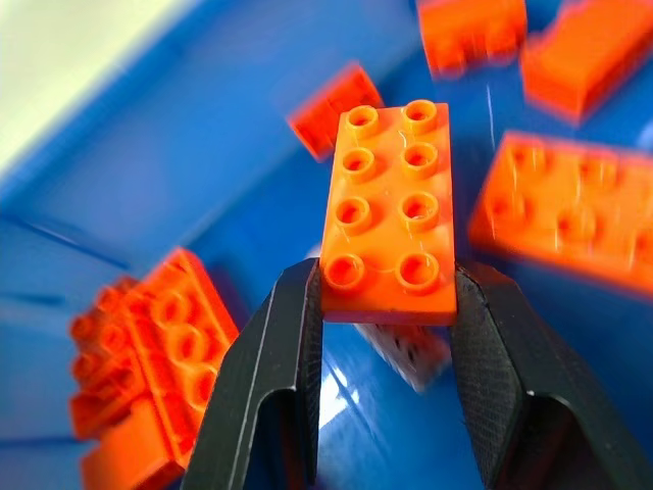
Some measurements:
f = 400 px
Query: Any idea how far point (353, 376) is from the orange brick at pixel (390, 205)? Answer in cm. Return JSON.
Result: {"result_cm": 5.3}
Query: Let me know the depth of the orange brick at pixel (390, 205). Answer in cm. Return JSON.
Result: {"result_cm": 9.6}
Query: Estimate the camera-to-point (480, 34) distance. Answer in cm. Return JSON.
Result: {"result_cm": 13.4}
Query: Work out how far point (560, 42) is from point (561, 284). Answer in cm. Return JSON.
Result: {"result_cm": 7.3}
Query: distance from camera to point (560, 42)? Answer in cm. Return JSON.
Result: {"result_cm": 12.0}
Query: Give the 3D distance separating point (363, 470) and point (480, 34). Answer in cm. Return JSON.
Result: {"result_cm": 14.1}
